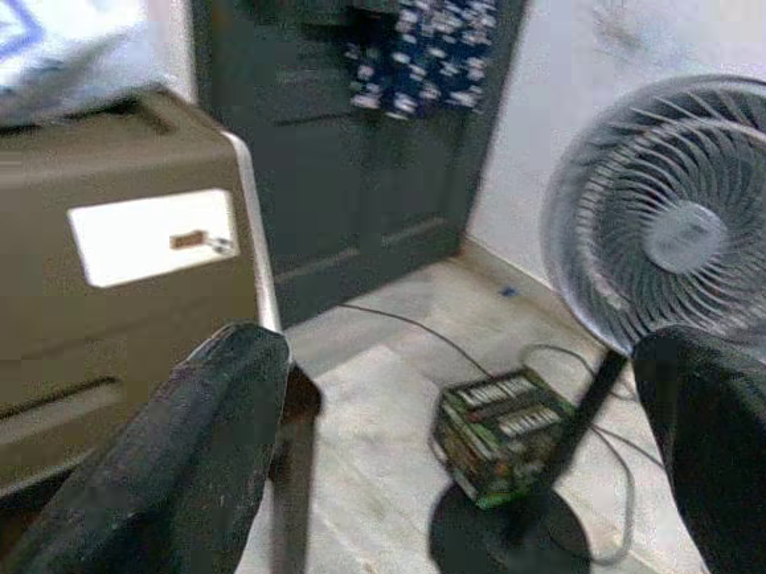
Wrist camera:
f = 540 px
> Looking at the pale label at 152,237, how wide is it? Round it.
Close to 5 centimetres.
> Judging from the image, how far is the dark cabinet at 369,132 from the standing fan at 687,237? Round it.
approx 81 centimetres
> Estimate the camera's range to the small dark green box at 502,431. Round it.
That's 94 centimetres.
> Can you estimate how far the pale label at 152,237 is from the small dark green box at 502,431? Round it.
71 centimetres
